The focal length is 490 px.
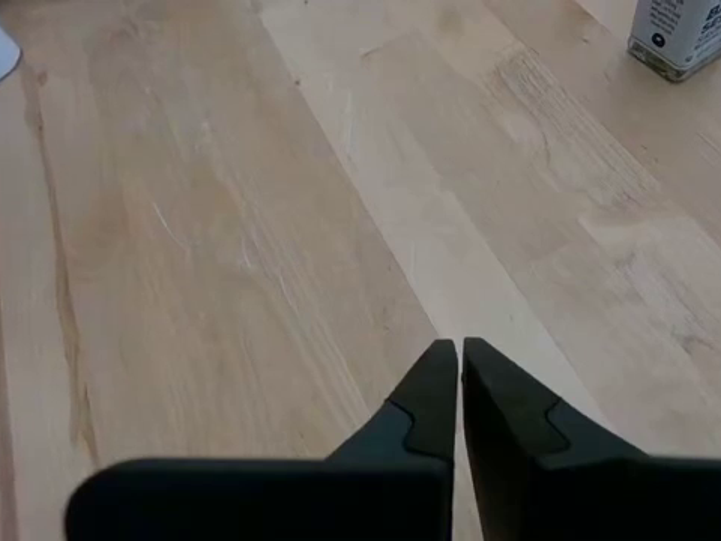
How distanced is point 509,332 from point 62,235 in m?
0.297

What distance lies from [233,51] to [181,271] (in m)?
0.182

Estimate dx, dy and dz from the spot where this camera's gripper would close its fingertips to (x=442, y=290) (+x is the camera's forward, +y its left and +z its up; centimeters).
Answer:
(14.3, -2.1, 0.8)

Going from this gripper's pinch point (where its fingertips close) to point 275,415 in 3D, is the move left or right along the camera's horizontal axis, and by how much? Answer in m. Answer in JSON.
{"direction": "left", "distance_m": 0.064}

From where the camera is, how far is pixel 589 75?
0.920 ft

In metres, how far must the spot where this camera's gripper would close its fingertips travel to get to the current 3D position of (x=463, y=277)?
0.147

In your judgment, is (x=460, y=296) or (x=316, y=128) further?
(x=316, y=128)

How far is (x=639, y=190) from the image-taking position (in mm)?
242

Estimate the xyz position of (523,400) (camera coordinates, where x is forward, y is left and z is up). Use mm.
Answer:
(71, -25, -20)

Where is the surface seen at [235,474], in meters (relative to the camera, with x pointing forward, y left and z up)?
(0.036, 0.009, -0.015)

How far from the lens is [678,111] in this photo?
0.254m

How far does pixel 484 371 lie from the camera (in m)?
0.083

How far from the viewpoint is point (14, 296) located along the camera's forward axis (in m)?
0.330

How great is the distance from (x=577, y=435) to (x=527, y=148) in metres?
0.240

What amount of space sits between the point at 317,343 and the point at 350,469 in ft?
0.738

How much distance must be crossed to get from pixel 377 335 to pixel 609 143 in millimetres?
166

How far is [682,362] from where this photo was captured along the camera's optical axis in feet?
0.665

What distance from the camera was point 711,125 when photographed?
24.5cm

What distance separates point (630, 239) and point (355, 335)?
5.85 inches

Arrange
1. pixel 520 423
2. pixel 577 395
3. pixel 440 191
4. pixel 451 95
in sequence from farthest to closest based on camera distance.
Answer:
pixel 451 95 → pixel 440 191 → pixel 577 395 → pixel 520 423

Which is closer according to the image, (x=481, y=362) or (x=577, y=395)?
(x=481, y=362)

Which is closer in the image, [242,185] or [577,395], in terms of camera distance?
[577,395]

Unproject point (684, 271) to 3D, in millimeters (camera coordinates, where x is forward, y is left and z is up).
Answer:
(219, -156, 0)

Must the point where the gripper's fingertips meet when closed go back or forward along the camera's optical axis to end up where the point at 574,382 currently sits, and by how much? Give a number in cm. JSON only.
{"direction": "forward", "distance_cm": 10.6}

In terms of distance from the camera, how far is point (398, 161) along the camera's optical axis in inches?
11.52

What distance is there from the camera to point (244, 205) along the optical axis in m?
0.311

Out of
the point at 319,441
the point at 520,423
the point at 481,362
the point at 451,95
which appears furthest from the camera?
the point at 451,95
